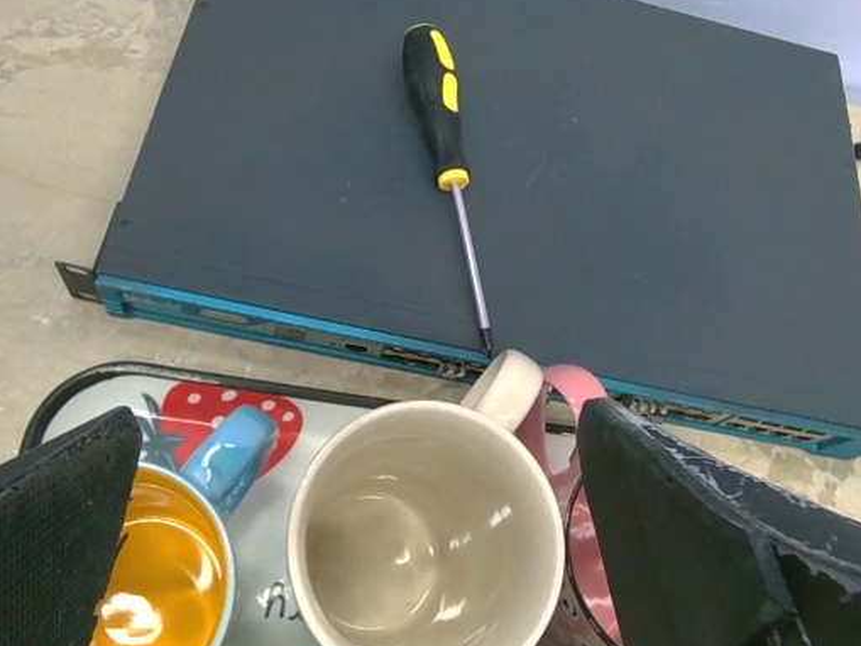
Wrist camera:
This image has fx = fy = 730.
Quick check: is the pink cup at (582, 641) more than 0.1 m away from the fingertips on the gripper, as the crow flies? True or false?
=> true
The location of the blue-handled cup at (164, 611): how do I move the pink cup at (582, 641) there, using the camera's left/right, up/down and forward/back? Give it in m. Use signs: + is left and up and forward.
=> (0.144, 0.021, -0.022)
